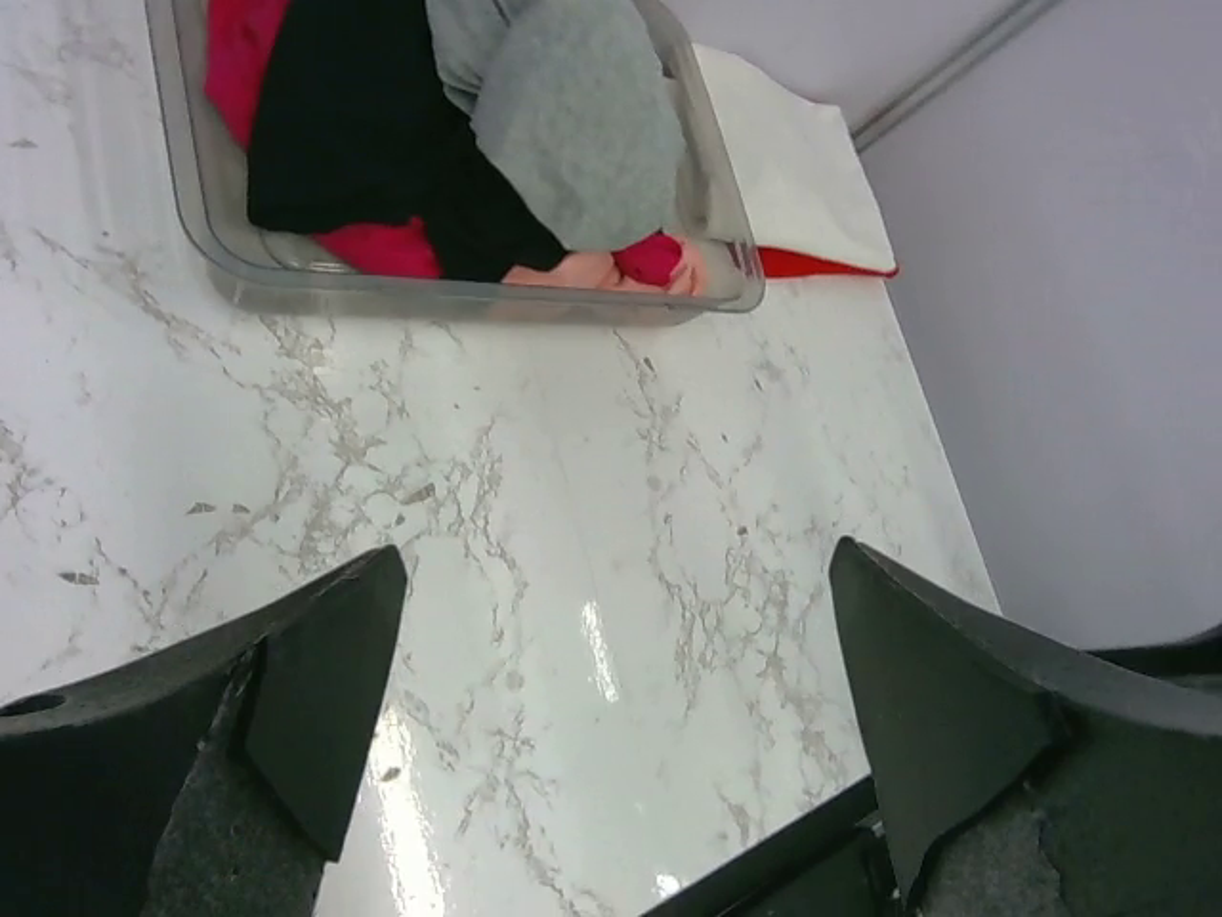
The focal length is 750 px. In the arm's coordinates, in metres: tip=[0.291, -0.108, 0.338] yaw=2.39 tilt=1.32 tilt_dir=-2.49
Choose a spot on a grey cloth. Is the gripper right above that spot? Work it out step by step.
Grey cloth: at (558, 81)
Spot straight below the gripper: (292, 689)
Gap right in the image ≈ 0.064 m
Gap up in the image ≈ 0.327 m
Image right, in the arm's axes = (cos(yaw), sin(yaw)) = (cos(2.39), sin(2.39)) = (-0.731, 0.683)
Image up, in the arm's axes = (-sin(yaw), cos(yaw)) = (-0.683, -0.731)
Move = gap right * image right + gap up * image up = 0.064 * (-0.731, 0.683) + 0.327 * (-0.683, -0.731) = (-0.270, -0.195) m
New position = tip + move = (0.291, -0.108) + (-0.270, -0.195) = (0.021, -0.303) m
Length of the move = sqrt((-0.270)^2 + (-0.195)^2) = 0.333 m
Lined up (within 0.02 m)? 0.333 >= 0.02, so no
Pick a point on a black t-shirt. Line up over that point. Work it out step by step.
Black t-shirt: at (358, 142)
Spot straight below the gripper: (292, 689)
Gap right in the image ≈ -0.025 m (measured in the arm's xy plane; from this camera angle, the point appears right of the landing spot)
Gap up in the image ≈ 0.309 m
Image right, in the arm's axes = (cos(yaw), sin(yaw)) = (cos(2.39), sin(2.39)) = (-0.731, 0.683)
Image up, in the arm's axes = (-sin(yaw), cos(yaw)) = (-0.683, -0.731)
Move = gap right * image right + gap up * image up = -0.025 * (-0.731, 0.683) + 0.309 * (-0.683, -0.731) = (-0.193, -0.243) m
New position = tip + move = (0.291, -0.108) + (-0.193, -0.243) = (0.098, -0.351) m
Length of the move = sqrt((-0.193)^2 + (-0.243)^2) = 0.310 m
Lined up already (within 0.02 m)? 0.310 >= 0.02, so no
